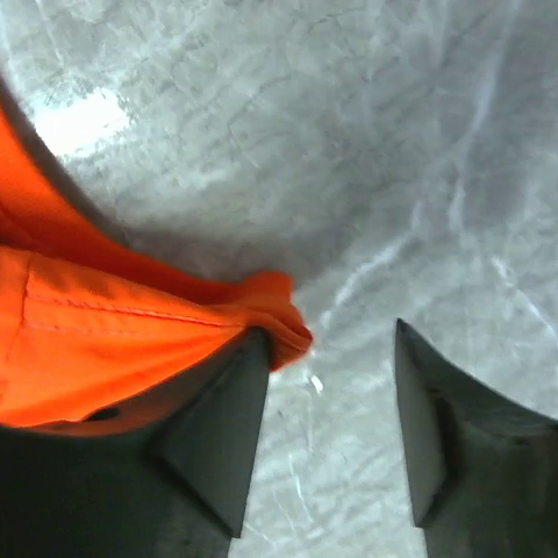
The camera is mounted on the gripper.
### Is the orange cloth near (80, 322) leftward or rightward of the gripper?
left

